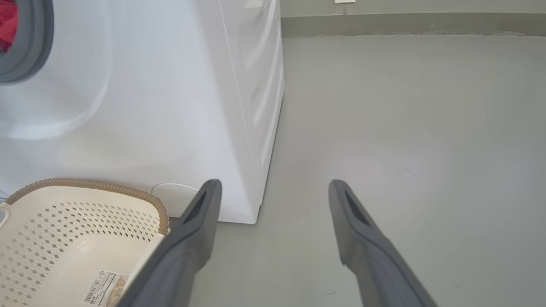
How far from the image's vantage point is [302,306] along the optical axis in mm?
384

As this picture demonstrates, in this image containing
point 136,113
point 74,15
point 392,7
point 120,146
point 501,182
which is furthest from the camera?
point 392,7

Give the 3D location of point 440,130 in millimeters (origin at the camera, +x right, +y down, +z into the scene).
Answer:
(351, -49, 567)

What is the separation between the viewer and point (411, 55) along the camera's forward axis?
754mm

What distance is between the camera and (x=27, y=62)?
10.57 inches

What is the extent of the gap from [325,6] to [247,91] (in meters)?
0.704

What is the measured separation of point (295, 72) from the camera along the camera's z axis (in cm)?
75.3

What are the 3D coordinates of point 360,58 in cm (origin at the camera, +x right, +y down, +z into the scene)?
(25.2, -27.5, 77.1)

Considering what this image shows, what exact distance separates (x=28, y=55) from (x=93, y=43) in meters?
0.090

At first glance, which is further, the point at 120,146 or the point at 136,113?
the point at 120,146

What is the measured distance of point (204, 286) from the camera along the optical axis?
41.5 cm

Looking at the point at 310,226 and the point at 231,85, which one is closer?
the point at 231,85

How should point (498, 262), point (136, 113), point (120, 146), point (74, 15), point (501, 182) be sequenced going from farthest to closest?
1. point (501, 182)
2. point (498, 262)
3. point (120, 146)
4. point (136, 113)
5. point (74, 15)

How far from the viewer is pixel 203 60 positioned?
0.727 ft

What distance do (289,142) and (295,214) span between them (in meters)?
0.169

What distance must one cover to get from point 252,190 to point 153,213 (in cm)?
14.5

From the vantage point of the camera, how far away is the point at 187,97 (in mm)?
254

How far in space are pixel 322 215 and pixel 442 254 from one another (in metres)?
0.186

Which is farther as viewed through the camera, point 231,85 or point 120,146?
point 120,146

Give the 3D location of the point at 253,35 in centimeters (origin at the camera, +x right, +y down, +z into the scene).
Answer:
(-2.6, -15.8, 35.2)

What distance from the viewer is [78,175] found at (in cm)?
40.1

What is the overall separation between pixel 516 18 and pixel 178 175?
102.1cm

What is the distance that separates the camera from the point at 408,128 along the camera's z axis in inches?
22.81
